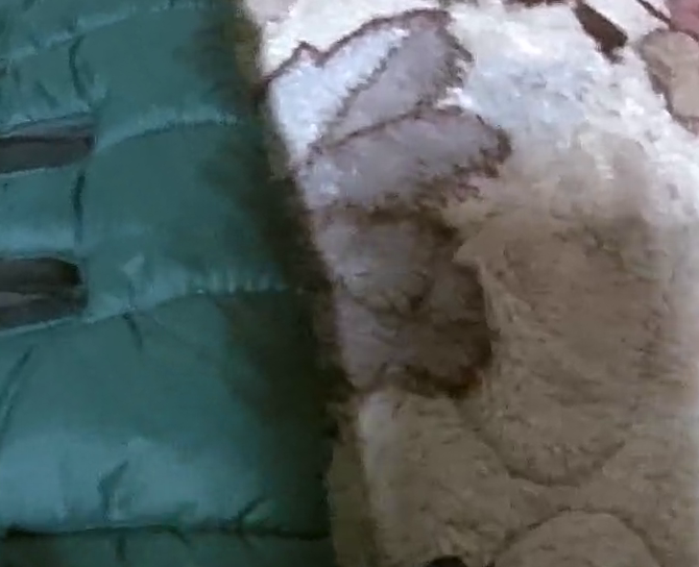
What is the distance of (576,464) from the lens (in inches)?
5.16

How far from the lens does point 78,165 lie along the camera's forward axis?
144 mm

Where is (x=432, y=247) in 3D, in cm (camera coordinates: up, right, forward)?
(0.9, 2.0, 15.4)

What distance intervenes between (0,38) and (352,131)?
0.379 feet

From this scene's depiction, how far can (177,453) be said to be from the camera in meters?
0.105

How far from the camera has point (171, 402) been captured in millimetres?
110

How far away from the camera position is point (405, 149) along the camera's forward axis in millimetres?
168

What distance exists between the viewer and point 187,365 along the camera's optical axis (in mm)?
114

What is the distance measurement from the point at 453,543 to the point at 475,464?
0.057 feet

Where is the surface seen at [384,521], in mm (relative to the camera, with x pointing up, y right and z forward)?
(-49, 9, 128)

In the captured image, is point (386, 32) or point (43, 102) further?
point (386, 32)

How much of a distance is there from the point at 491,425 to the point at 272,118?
104 mm

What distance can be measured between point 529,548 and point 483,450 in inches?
0.92

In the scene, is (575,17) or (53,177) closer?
(53,177)

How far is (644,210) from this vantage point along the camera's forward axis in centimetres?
16.2

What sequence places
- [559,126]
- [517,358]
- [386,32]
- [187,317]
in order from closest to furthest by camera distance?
[187,317], [517,358], [559,126], [386,32]

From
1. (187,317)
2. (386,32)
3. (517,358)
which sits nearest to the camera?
(187,317)

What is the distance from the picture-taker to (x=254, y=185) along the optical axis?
0.459 ft

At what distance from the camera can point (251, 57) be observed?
196mm

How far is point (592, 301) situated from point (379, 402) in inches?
2.31

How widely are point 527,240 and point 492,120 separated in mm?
39

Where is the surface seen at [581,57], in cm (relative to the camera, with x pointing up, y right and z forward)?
(7.5, 7.8, 19.1)

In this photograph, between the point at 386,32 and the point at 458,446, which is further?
the point at 386,32
